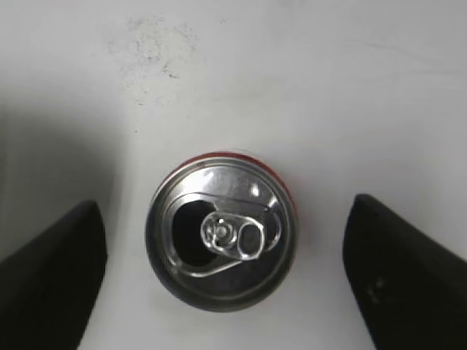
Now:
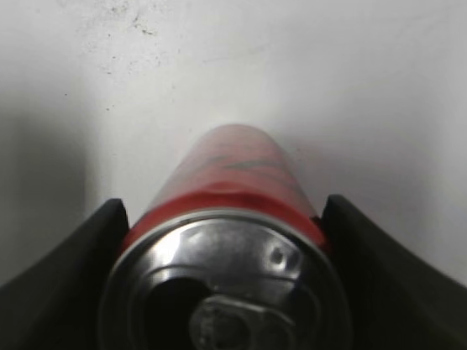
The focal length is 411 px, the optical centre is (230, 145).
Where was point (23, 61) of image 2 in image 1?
[76, 91]
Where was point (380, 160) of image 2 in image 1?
[345, 185]
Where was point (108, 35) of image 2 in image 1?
[143, 76]
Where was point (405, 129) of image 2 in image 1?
[364, 162]
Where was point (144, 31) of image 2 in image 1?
[170, 75]
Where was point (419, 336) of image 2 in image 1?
on the gripper
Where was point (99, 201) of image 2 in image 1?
[120, 204]
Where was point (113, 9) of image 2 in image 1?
[149, 58]
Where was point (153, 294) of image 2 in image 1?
[179, 211]
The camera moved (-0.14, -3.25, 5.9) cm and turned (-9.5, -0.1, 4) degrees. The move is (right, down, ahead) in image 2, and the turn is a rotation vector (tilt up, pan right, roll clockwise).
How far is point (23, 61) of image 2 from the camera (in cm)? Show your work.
In image 1: (76, 91)
Lens distortion: small
Without the rotation = (76, 91) rotated by (9.5, 0.1, -4) degrees = (66, 31)
Parallax in x = 66 - 23 = 43 px
Pixels from centre = 66 - 230 = -164 px
Depth = (focal length * move right - pixels from centre * move ahead) / parallax = (411 * (-0.14) - (-164) * 5.9) / 43 = (-57.54 - (-967.6)) / 43 = 910.06 / 43 = 21.2 cm
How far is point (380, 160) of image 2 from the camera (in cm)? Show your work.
In image 1: (345, 185)
Lens distortion: small
Without the rotation = (345, 185) rotated by (9.5, 0.1, -4) degrees = (346, 109)
Parallax in y = 109 - 160 = -51 px
Pixels from centre = 109 - 145 = -36 px
Depth = (focal length * move down - pixels from centre * move ahead) / parallax = (411 * (-3.25) - (-36) * 5.9) / (-51) = (-1335.75 - (-212.4)) / (-51) = -1123.35 / (-51) = 22.0 cm
